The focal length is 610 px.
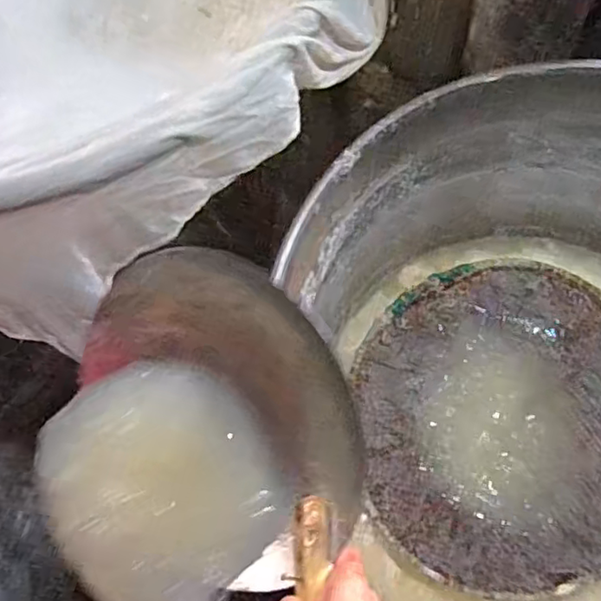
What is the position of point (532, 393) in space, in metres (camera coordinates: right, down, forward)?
(0.413, 0.166, 1.050)

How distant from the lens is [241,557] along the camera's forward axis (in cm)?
53.9

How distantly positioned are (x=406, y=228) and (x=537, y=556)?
1.896ft

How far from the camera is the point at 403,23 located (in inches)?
51.47

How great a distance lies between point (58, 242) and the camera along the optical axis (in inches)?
26.68

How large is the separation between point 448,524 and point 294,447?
0.56m

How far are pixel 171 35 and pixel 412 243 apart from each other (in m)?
0.53

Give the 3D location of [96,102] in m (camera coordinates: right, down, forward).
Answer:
(-0.256, -0.251, 0.810)

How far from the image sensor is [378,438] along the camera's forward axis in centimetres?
104.5

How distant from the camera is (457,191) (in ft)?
3.36

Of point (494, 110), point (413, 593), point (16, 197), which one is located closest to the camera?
point (16, 197)

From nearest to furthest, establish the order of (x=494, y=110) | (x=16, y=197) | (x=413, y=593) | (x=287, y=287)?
(x=16, y=197) < (x=287, y=287) < (x=494, y=110) < (x=413, y=593)

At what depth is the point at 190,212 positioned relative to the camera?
0.69 metres

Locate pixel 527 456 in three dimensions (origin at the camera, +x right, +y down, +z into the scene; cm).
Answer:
(39.2, 26.9, 101.2)

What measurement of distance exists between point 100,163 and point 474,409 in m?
0.74

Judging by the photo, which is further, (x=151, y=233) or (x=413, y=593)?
(x=413, y=593)

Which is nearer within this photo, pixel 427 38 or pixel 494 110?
pixel 494 110

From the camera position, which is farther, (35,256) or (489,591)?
(489,591)

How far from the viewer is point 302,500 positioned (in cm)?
51.5

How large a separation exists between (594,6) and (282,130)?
448 mm

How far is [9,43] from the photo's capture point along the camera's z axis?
0.88 meters

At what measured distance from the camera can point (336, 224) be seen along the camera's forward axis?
82.5cm

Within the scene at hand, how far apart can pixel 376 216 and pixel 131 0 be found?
0.47 meters
